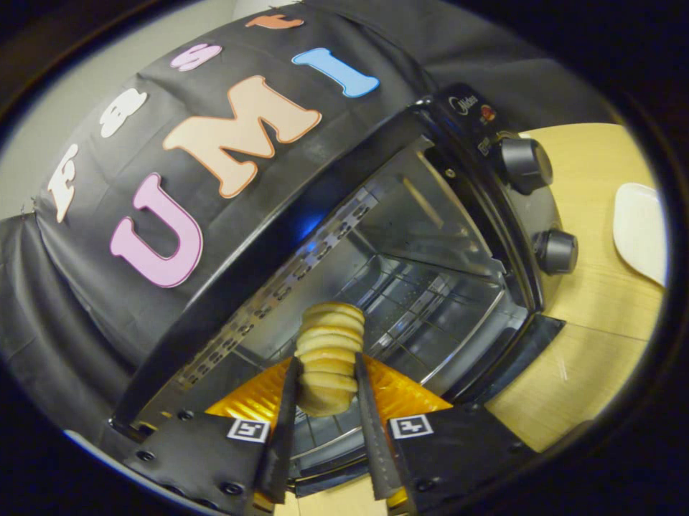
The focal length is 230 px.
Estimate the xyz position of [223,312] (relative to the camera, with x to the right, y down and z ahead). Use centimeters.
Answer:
(-4.6, 2.4, 7.9)

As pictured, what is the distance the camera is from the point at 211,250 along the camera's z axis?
0.527 metres

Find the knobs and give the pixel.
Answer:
(558, 252)

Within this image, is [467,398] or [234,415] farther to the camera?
[467,398]

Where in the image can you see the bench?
(588, 315)

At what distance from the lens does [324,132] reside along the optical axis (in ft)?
1.740

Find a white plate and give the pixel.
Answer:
(640, 231)

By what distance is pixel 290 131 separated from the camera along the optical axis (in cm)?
51.0

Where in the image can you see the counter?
(588, 344)

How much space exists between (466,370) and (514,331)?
0.165 feet

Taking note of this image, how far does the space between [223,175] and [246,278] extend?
55.0 centimetres

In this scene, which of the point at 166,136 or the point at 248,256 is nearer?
the point at 248,256

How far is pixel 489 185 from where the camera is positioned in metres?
0.099

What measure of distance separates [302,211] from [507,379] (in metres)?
0.181

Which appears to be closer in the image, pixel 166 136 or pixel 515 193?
pixel 515 193

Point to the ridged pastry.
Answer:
(329, 355)

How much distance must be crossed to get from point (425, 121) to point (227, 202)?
54.1cm

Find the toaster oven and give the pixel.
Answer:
(438, 287)

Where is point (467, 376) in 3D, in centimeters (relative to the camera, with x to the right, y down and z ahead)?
(9.3, 9.8, 13.4)

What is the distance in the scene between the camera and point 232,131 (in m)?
0.473

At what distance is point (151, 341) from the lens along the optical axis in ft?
1.688

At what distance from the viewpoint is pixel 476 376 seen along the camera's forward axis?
12.9cm

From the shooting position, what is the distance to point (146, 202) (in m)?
0.454
